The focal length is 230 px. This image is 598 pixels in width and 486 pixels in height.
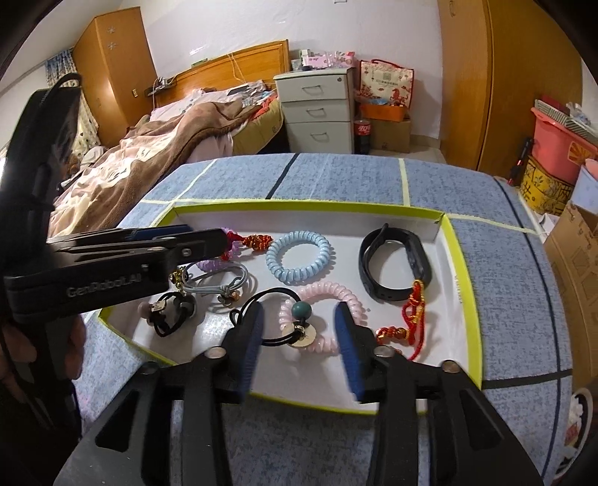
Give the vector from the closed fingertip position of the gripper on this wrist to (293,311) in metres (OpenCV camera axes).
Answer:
(-0.003, 0.002, 0.015)

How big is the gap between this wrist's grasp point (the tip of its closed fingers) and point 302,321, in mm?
13

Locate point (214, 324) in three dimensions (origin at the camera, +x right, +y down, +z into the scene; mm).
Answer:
(-64, 56, 162)

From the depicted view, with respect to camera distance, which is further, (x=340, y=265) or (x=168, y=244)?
(x=340, y=265)

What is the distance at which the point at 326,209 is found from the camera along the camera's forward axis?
0.194m

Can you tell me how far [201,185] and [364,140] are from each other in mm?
1269

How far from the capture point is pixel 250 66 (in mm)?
1248

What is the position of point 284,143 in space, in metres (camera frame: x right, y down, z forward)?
(-0.083, -0.674, 1.332)

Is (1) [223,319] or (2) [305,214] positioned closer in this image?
(1) [223,319]

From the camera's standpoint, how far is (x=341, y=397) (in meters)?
0.115

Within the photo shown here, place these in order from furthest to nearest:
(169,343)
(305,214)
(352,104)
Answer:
(352,104)
(305,214)
(169,343)

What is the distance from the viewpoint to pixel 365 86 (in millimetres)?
1122

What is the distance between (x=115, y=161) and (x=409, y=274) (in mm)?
1483

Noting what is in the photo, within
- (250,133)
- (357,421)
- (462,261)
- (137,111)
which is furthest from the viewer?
(137,111)

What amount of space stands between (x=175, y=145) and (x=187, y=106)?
3.359ft

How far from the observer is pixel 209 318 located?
0.543 ft

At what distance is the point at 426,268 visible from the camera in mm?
147

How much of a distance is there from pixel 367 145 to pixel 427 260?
1.401m

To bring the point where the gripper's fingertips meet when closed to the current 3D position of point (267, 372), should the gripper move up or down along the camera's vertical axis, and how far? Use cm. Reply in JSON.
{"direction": "down", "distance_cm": 4.1}

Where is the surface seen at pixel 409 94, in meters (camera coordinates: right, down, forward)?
(0.699, -0.977, 1.060)

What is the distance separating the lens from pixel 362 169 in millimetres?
272

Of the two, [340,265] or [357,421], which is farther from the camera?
[340,265]

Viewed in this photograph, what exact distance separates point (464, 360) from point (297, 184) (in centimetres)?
24.8

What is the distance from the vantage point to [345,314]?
105mm

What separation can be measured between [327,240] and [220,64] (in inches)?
75.47

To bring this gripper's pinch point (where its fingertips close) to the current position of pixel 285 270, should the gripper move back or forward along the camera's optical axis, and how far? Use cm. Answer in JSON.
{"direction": "forward", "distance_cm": 4.7}

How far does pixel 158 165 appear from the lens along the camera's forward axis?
627 millimetres
